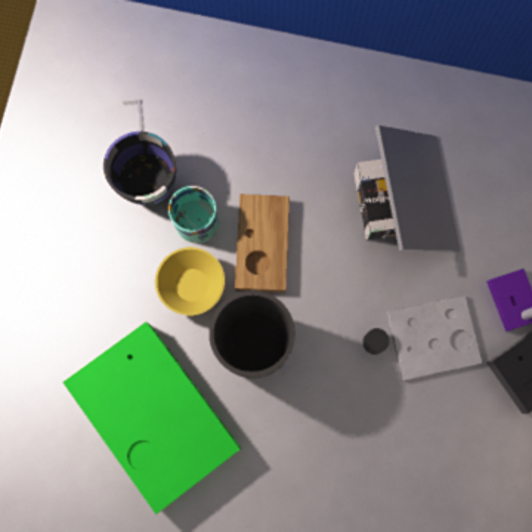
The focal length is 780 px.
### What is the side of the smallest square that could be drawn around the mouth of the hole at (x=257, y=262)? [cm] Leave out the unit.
3.0

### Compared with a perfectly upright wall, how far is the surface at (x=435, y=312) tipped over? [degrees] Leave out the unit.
90

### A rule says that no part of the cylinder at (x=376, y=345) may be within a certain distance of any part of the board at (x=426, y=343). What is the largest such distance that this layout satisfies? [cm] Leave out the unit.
0.8

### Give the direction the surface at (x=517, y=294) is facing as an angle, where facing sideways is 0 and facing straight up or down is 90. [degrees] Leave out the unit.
85

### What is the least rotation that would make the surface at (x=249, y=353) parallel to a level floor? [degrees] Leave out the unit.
0

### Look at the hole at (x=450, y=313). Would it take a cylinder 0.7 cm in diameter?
Yes.

